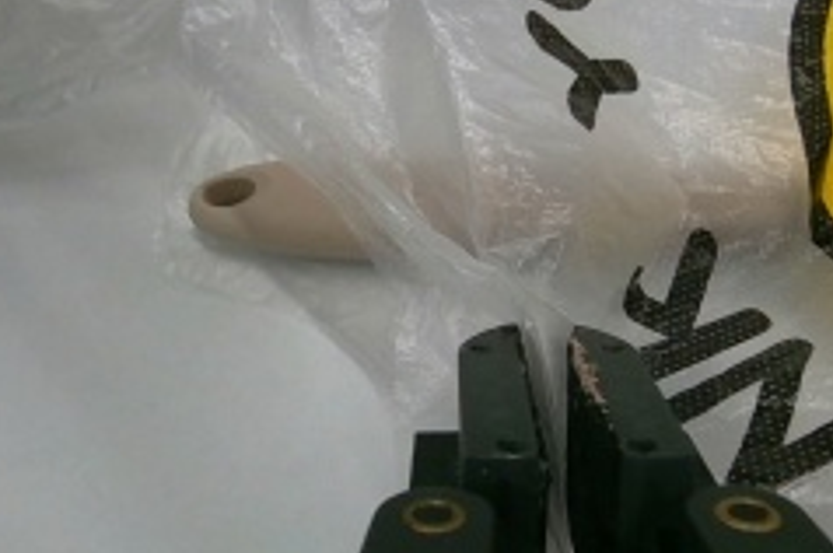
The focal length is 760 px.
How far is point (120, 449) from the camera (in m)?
0.151
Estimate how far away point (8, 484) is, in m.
0.150
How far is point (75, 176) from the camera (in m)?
0.186
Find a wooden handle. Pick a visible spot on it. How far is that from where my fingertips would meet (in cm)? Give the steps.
Where the fingertips would meet: pixel (527, 362), depth ~ 11.2 cm
Wooden handle: pixel (267, 215), depth ~ 16.3 cm
Ahead = object depth - fingertip depth = 16.3 - 11.2 = 5.1 cm
Right of the fingertips ~ -5.2 cm
Down from the fingertips ~ -2.9 cm
Total distance = sqrt(ahead**2 + right**2 + down**2) = sqrt(5.1**2 + (-5.2)**2 + (-2.9)**2) = 7.8 cm
